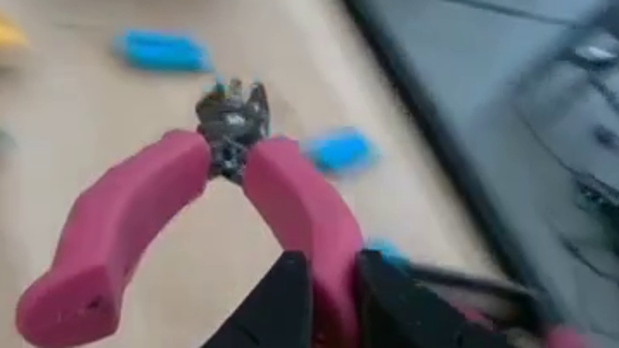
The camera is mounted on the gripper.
Give me the depth of the surface at 395,293. Round it.
I'd estimate 9 cm.
What is the Euclidean distance between the surface at 7,347 and the surface at 600,239? Round it.
~249 cm
What's the difference between how far the surface at 339,174 is and how far the surface at 7,347 is from the camera? Round it.
Close to 16 cm.
